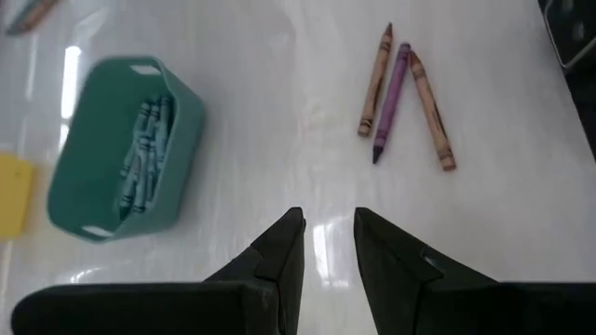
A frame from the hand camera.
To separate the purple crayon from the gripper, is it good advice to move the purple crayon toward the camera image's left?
no
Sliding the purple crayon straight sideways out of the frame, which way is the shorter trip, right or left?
right
